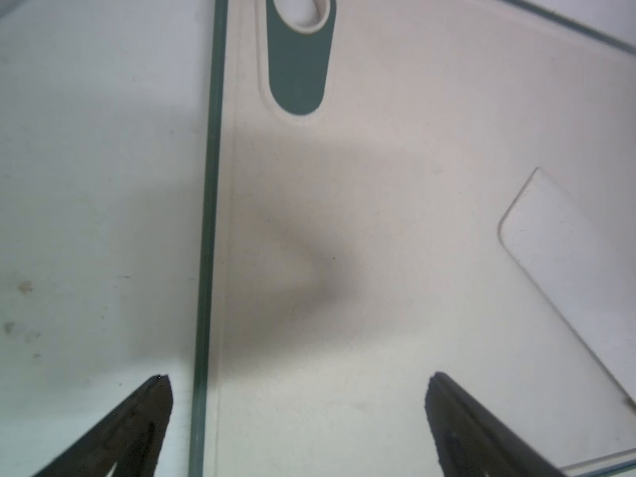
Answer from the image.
Calculate the distance from pixel [63, 95] to pixel [110, 403]. Answer in centimetres. Return JSON.
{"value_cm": 11.8}
Give me the depth of pixel [168, 121]. Answer in centimetres. Return JSON.
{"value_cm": 11.1}
Figure out whether pixel [142, 411] or pixel [110, 403] is nearer the camera. Return JSON.
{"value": "pixel [142, 411]"}
Depth to pixel [358, 134], please. Answer in centimetres. Return JSON.
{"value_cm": 14.1}
Could you tell me how far apart pixel [552, 425] and pixel [358, 134] really are? Answer in centimetres. Return JSON.
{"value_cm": 21.6}
